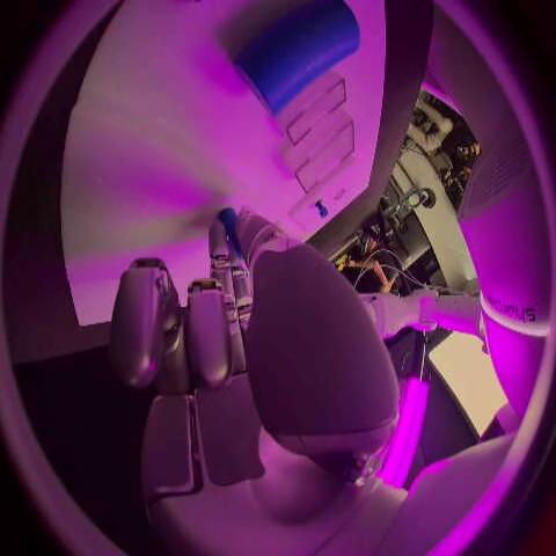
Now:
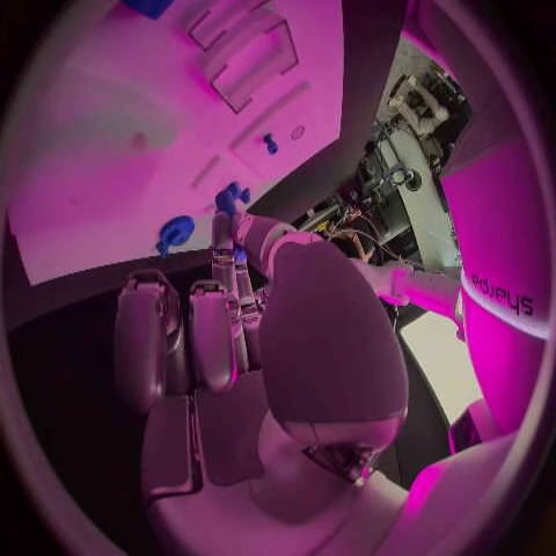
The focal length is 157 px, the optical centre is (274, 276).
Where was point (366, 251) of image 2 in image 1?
[389, 279]
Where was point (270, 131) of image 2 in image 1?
[321, 197]
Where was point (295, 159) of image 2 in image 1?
[333, 212]
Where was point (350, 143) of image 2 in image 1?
[375, 188]
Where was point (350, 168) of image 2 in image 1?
[373, 205]
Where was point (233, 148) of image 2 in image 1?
[291, 214]
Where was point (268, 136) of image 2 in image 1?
[319, 201]
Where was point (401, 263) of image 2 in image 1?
[427, 290]
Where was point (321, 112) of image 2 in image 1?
[358, 174]
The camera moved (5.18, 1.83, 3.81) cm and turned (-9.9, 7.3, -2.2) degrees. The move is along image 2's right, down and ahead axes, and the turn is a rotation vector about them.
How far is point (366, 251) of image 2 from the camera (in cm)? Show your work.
Match in image 1: (389, 279)
Lens distortion: too large to triangulate
Depth ≈ 140.9 cm
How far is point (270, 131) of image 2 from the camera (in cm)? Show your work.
Match in image 1: (321, 197)
Lens distortion: too large to triangulate
Depth ≈ 16.4 cm
